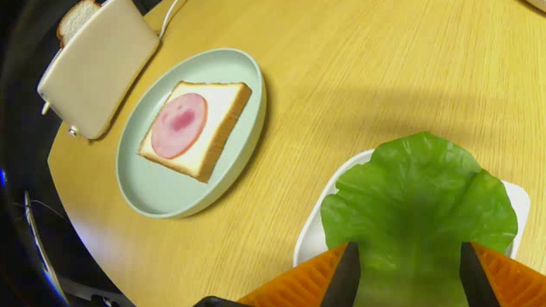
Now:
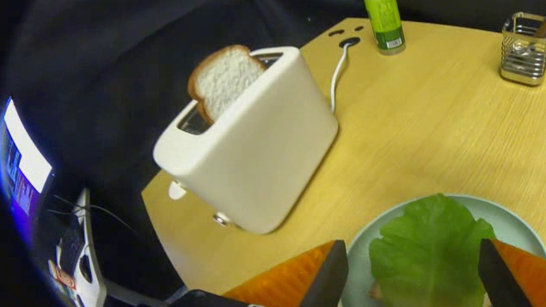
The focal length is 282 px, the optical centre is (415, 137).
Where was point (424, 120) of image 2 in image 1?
[222, 24]
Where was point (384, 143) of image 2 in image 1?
[189, 48]
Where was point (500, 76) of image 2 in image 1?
out of view
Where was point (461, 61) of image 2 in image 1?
out of view
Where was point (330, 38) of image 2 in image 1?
out of view
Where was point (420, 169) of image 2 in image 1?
hidden
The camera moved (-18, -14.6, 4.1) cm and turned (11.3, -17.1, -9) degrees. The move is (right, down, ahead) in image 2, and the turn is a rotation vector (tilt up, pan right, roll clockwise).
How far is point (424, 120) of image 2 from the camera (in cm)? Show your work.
In image 1: (222, 24)
Lens distortion: too large to triangulate
Estimated depth ≈ 42.5 cm
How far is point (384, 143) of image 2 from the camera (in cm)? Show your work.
In image 1: (189, 48)
Lens distortion: too large to triangulate
Estimated depth ≈ 40.3 cm
